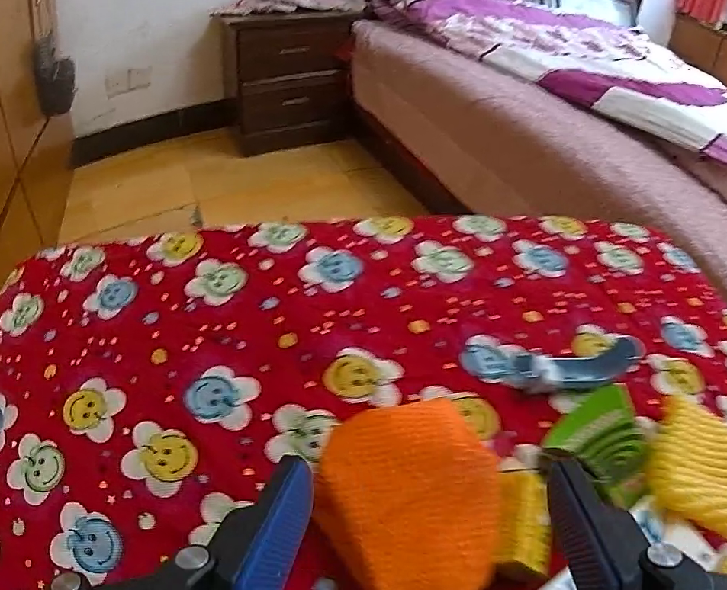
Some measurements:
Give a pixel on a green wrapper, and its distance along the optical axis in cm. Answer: (602, 443), 20 cm
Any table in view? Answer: yep
